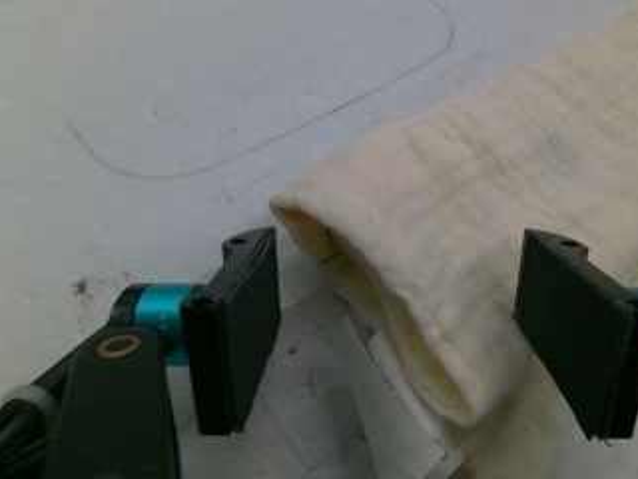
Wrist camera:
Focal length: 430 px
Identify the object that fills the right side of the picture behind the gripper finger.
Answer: It is a folded cream-colored cloth.
What's the range from the camera to the folded cream towel at column 553, row 200? Roughly is fine.
Answer: Approximately 10 centimetres.
The spot at column 465, row 380: less than 18 centimetres from camera? Return a boolean.
Answer: True
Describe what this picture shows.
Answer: A gripper with two black fingers is positioned around the folded end of a cream cloth with a white tag, lying on a scuffed white surface.
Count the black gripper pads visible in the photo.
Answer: There are two black gripper pads.
what is distance of the spot at column 78, row 74 to the camera
Roughly is fine.
Answer: Around 15 centimetres.
Give me the range from the camera to the small white tag at column 395, row 420. Roughly is fine.
Answer: Looks like 8 centimetres.
